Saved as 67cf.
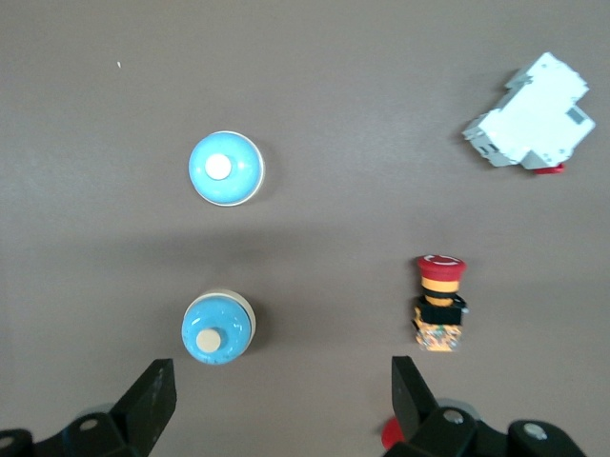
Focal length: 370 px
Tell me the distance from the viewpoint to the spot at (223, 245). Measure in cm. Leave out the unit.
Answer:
33.1
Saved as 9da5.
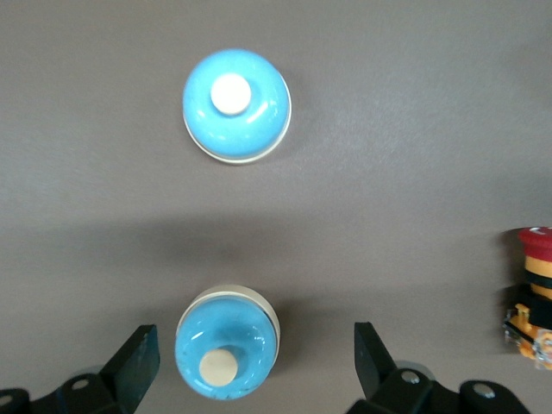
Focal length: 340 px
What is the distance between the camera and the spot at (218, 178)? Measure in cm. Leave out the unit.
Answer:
21.0
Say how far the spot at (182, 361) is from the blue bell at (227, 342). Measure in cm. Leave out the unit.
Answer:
2.8
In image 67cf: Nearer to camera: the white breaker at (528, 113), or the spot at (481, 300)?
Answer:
white breaker at (528, 113)
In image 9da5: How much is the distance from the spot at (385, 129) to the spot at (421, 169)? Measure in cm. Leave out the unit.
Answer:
3.3
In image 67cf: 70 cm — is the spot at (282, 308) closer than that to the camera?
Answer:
yes
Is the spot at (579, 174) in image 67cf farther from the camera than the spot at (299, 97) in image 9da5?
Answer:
yes
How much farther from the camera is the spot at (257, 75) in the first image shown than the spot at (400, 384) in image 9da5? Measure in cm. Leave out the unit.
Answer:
21.4
